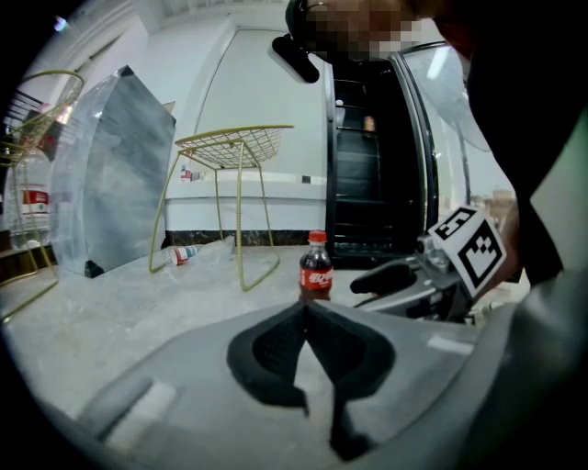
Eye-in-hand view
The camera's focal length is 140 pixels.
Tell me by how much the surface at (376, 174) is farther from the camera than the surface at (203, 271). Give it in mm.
About 277 mm further away.

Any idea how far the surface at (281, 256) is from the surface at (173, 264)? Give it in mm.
About 459 mm.

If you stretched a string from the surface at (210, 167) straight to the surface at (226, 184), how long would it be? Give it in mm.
It's about 152 mm.

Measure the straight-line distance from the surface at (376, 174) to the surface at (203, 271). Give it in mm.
Looks like 917 mm.

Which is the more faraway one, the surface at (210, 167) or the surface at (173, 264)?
That would be the surface at (210, 167).

